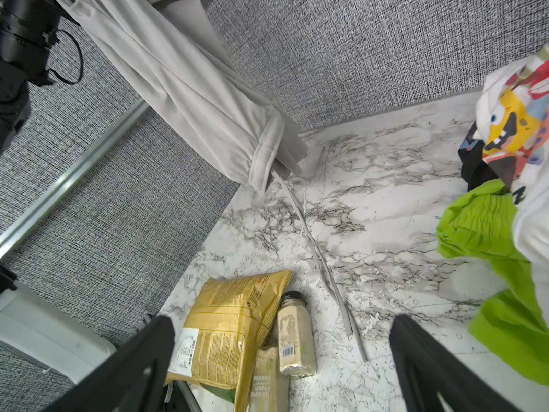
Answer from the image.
depth of pixel (188,76) - 0.310 m
depth of pixel (394,69) - 0.523 m
depth of pixel (470,281) - 0.276 m
depth of pixel (397,225) - 0.378 m
depth of pixel (193,203) - 0.835 m
depth of pixel (340,273) - 0.396 m
viewer distance to pixel (400,330) - 0.091 m
est. distance pixel (397,225) to pixel (394,69) - 0.372 m
